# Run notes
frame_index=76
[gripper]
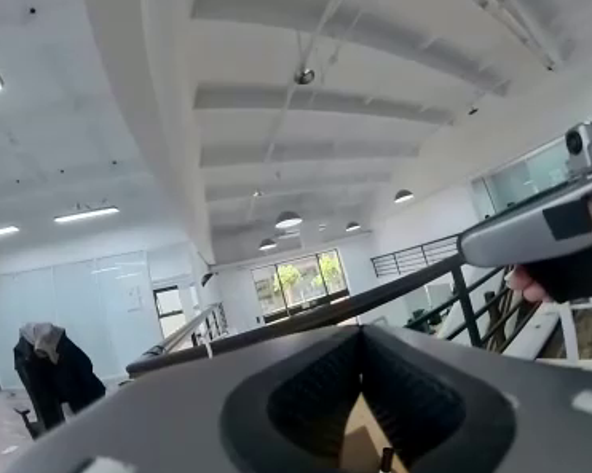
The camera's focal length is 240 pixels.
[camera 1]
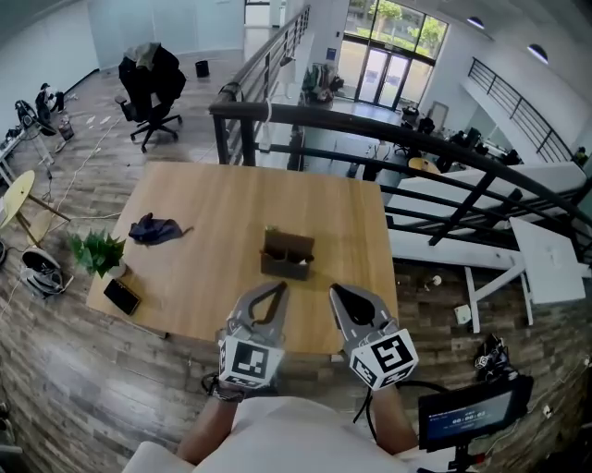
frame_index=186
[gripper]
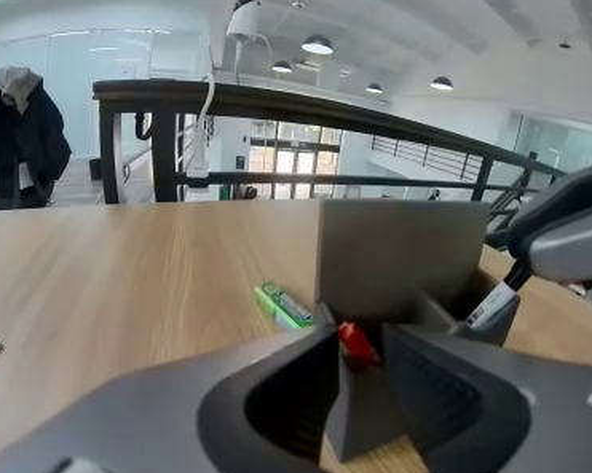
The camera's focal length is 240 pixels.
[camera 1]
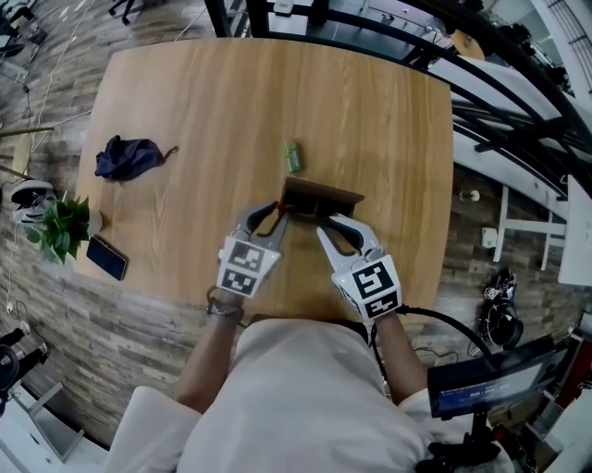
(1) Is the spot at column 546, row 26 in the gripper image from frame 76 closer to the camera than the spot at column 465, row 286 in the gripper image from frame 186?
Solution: nope
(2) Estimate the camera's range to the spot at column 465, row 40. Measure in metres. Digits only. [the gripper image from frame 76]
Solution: 2.09
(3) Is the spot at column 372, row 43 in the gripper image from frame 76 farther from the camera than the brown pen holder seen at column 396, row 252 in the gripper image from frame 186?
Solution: yep
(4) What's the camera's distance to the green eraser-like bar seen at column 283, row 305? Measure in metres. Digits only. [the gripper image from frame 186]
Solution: 0.26
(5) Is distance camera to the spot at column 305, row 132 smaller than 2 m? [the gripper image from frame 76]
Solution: nope
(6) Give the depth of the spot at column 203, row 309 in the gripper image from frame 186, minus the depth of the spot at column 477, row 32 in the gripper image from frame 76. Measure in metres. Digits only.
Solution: -1.64
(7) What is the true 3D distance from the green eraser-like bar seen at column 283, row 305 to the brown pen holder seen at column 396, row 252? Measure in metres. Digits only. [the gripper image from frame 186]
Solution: 0.15
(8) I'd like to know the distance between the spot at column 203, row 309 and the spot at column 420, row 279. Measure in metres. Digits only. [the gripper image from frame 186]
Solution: 0.23
